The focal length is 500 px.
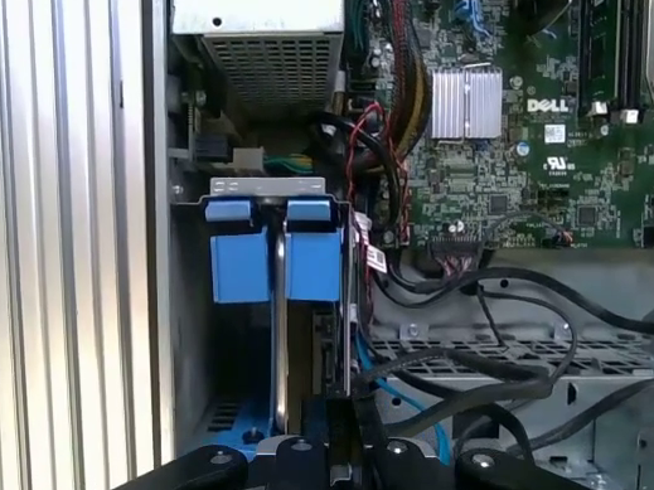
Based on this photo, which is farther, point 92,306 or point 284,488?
point 92,306

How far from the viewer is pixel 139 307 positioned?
1.126 feet

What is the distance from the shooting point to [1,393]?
1.100 ft

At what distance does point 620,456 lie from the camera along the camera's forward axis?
0.236 m

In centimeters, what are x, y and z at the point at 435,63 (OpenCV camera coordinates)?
(6.9, -11.7, 33.0)

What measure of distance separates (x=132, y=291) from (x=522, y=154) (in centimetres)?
27.7

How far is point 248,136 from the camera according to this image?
0.307 m

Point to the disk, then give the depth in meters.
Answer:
(237, 271), 0.192 meters

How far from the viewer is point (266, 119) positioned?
0.316 meters

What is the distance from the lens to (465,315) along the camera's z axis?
1.136ft

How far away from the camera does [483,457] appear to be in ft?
0.329

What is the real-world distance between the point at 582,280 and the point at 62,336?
366mm

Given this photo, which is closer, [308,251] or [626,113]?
[308,251]

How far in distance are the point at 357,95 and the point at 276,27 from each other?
5.69 inches

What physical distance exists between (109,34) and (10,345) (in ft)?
0.752

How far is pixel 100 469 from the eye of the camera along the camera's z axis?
0.340m

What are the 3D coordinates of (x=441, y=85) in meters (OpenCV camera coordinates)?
(0.073, -0.102, 0.327)
